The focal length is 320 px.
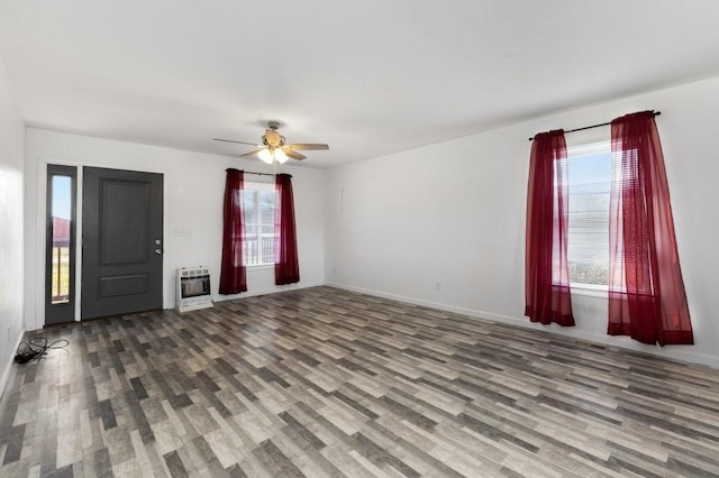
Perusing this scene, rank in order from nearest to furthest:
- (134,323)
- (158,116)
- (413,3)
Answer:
1. (413,3)
2. (158,116)
3. (134,323)

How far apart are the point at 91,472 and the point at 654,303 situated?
4472mm

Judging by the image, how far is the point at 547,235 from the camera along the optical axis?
375 centimetres

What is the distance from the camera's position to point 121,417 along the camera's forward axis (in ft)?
7.20

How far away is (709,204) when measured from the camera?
2959 millimetres

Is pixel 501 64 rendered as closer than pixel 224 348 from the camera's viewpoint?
Yes

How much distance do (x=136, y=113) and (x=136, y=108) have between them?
20 cm

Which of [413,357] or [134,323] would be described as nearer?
[413,357]

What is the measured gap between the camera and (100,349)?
346 cm

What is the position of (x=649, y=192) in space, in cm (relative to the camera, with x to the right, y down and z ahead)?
(278, -45, 310)

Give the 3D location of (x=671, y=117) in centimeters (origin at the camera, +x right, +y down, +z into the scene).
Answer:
(299, -117, 311)

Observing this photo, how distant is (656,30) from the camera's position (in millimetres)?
2186

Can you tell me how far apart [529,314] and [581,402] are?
162 centimetres

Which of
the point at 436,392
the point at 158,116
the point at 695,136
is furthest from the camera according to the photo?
the point at 158,116

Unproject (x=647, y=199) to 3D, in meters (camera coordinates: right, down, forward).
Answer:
(2.77, -0.38, 3.11)

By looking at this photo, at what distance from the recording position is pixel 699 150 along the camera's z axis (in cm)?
299

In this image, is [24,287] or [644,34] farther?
[24,287]

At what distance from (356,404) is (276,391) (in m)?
0.67

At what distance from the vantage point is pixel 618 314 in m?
3.35

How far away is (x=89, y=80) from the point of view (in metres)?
2.82

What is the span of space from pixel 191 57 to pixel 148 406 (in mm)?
2612

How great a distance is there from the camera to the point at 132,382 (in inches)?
107

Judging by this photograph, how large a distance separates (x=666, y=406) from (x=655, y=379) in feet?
1.61
